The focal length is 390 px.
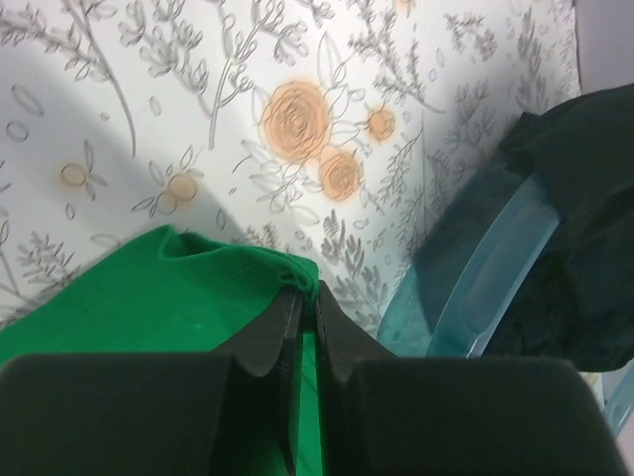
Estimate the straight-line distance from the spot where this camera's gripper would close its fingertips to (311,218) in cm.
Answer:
7.5

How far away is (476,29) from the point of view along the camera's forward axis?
0.242 metres

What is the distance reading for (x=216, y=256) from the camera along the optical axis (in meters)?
0.162

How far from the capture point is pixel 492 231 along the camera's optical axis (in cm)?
20.5

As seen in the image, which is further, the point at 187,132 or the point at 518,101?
the point at 518,101

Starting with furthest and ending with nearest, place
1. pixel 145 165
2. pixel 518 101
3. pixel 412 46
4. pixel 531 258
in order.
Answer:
1. pixel 518 101
2. pixel 412 46
3. pixel 531 258
4. pixel 145 165

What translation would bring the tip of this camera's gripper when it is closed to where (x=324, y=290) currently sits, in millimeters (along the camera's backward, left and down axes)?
(18, -6, -2)

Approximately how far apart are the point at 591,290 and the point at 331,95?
225 mm

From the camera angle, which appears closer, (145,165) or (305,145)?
(145,165)

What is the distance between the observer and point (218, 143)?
177 millimetres

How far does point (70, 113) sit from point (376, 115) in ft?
0.495

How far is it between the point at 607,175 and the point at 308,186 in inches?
6.02

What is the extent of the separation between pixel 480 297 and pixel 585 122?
4.33 inches

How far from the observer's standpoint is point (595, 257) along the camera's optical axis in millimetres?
251

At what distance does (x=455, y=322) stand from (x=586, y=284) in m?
0.134

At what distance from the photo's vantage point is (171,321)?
0.183 metres

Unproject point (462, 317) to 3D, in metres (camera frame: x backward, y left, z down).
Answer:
(-0.198, -0.078, 0.039)

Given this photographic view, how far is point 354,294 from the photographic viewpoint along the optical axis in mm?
253

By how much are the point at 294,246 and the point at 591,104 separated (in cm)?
18.3

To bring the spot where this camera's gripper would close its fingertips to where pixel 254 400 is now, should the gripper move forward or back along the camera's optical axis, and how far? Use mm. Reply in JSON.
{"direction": "back", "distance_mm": 98}

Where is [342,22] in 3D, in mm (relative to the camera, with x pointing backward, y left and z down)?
(-192, -16, -109)

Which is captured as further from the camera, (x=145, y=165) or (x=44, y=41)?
(x=145, y=165)

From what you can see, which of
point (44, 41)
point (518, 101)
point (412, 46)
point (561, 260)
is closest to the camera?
point (44, 41)

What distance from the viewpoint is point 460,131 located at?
0.261 meters

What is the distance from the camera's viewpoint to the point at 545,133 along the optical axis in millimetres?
210

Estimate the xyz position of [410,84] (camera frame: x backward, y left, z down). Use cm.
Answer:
(-22.7, -6.0, -9.2)

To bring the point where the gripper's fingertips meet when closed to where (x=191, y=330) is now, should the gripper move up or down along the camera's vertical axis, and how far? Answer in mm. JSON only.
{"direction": "down", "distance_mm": 25}
